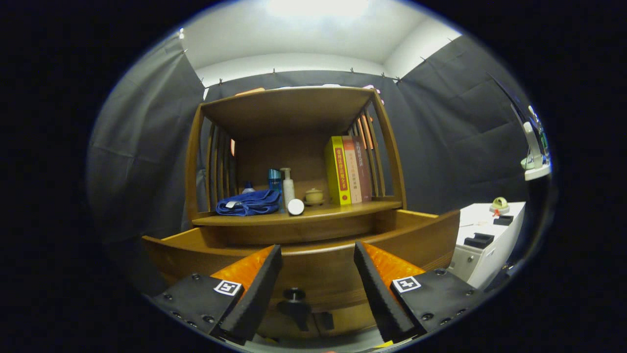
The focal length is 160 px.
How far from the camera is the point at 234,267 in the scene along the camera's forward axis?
0.093 metres

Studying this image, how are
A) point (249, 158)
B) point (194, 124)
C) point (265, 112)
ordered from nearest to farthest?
point (194, 124) < point (265, 112) < point (249, 158)

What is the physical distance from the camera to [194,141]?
0.361 m

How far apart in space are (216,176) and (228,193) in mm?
111

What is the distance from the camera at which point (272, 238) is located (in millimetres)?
485

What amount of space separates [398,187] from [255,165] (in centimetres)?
61.5

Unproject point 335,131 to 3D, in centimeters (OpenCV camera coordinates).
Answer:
(8.9, -29.7, 76.9)

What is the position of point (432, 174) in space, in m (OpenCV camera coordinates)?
(0.973, -0.084, 1.110)

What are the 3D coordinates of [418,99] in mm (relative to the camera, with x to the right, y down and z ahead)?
(1029, -983, 1182)

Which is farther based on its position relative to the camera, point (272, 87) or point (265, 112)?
point (272, 87)

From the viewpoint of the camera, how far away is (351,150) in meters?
0.572

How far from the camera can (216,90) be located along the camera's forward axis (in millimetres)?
1143

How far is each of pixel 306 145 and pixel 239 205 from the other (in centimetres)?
45.8

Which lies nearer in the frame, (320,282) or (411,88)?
(320,282)

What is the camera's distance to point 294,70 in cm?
124.9

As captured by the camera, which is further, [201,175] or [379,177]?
[201,175]

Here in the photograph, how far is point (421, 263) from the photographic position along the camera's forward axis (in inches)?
7.36

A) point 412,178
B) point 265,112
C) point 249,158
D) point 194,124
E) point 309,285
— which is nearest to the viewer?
point 309,285

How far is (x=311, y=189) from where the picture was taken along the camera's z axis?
25.80 inches

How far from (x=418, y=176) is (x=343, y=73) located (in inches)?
52.65

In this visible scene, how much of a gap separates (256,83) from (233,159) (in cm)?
109.7

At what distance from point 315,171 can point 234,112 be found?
1.488ft

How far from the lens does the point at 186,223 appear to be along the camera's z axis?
0.687m
